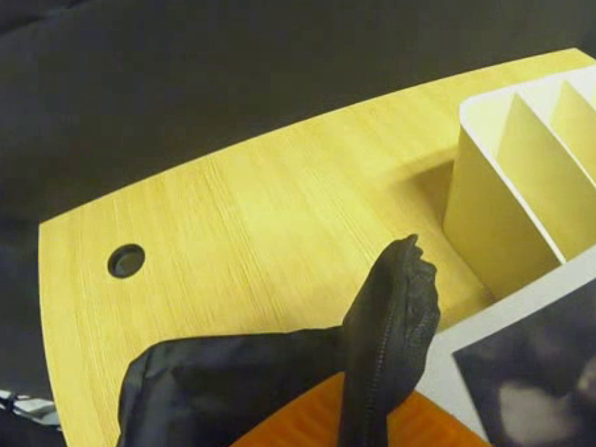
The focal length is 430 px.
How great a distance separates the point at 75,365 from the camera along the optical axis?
43.7 cm

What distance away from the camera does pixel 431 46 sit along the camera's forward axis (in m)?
0.570

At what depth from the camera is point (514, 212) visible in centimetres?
33.0

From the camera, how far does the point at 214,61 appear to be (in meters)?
0.466

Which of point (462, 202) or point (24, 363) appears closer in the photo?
point (462, 202)

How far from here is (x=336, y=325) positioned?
0.433 m

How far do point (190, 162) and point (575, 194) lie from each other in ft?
1.656

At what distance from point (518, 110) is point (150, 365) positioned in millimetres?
462

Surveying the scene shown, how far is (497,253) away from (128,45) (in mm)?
468

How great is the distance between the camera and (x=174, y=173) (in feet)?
1.952

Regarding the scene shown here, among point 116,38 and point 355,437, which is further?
point 116,38

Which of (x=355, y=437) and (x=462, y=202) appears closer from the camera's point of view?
(x=355, y=437)

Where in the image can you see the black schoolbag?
(208, 383)

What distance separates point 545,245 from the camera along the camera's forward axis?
303mm

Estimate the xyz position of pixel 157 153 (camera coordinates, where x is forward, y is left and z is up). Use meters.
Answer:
(0.564, 0.200, 0.110)

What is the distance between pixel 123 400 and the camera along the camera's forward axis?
34.1cm

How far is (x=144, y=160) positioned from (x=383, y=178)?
33.3 centimetres

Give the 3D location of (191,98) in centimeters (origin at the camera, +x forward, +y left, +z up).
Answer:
(50.6, 13.9, 17.9)
